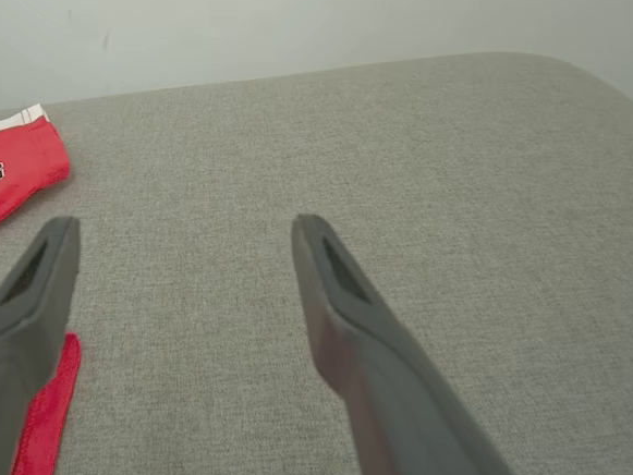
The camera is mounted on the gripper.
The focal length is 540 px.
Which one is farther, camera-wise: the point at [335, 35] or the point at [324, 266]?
point at [335, 35]
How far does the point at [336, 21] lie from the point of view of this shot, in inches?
22.6
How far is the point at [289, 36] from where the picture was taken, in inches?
22.7
